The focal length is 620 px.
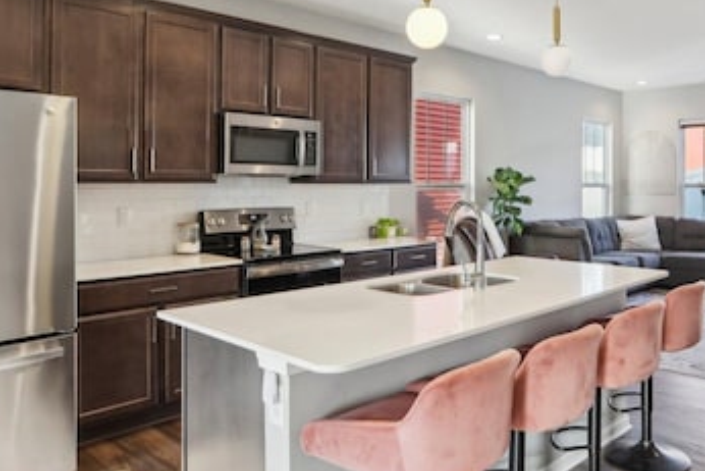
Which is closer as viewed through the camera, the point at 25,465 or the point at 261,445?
the point at 261,445

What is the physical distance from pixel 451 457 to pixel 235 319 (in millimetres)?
902

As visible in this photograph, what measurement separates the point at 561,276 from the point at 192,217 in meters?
2.56

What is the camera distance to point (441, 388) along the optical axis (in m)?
1.69

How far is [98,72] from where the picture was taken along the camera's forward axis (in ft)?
12.1

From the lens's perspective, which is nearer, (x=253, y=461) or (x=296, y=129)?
(x=253, y=461)

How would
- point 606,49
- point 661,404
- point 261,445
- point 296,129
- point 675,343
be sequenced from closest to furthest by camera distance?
point 261,445
point 675,343
point 661,404
point 296,129
point 606,49

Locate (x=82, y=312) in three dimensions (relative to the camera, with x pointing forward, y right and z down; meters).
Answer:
(3.45, -1.36, 0.38)

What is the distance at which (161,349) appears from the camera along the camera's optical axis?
3.76m

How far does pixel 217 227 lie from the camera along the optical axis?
14.5 ft

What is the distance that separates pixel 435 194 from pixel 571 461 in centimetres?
339

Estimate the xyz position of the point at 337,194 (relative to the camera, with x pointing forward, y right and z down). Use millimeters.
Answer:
(5199, -108, -351)

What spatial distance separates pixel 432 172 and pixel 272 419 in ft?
14.1

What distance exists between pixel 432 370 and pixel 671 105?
7509 millimetres

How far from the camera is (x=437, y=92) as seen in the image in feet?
19.4

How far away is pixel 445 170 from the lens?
20.1ft

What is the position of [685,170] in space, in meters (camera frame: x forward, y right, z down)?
(8.15, 4.73, -0.91)

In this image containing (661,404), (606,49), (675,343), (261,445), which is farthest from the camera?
(606,49)

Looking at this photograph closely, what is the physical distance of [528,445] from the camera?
283cm

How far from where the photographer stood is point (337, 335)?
1976 millimetres

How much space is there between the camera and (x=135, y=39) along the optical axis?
3.80 meters

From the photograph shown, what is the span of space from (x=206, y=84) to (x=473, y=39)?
8.90ft

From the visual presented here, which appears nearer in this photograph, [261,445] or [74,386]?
[261,445]
